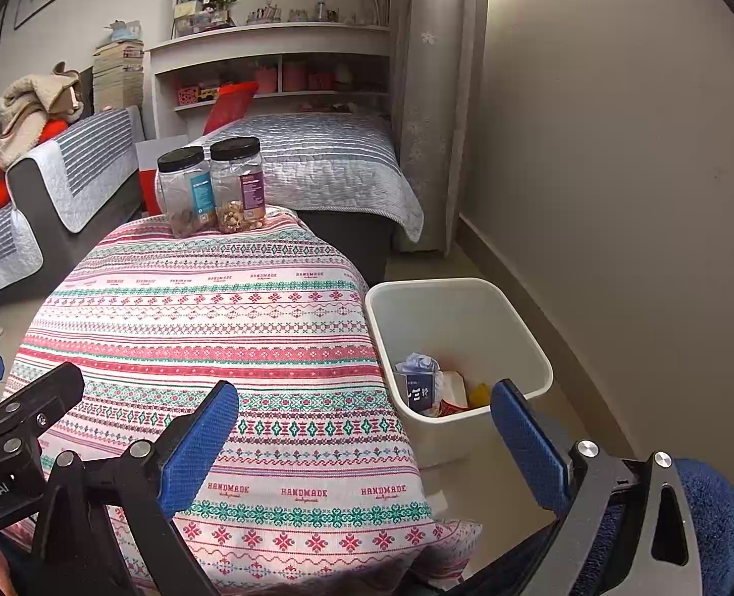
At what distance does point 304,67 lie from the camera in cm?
105.4

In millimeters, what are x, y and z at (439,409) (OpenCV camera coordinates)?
(119, 182, 476)

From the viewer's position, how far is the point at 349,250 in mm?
722

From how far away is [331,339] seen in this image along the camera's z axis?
1.208 ft

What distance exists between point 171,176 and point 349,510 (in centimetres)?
55.1

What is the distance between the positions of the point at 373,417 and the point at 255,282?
0.865 feet

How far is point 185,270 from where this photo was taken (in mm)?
448

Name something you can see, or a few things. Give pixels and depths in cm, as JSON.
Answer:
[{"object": "trash", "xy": [439, 384], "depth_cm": 48.7}]

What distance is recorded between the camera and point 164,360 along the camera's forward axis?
319 mm

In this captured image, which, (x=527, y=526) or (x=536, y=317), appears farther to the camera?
(x=536, y=317)

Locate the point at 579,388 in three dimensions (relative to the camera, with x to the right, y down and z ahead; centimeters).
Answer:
(48.9, 20.8, 57.3)

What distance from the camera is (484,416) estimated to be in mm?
310

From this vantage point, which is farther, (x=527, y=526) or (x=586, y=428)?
(x=586, y=428)

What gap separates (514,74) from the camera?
2.020ft

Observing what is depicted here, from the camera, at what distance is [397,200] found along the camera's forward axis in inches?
23.35

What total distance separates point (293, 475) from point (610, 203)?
2.254ft

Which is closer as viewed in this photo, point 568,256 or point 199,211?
point 199,211

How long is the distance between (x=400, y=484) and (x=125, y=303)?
0.458 m
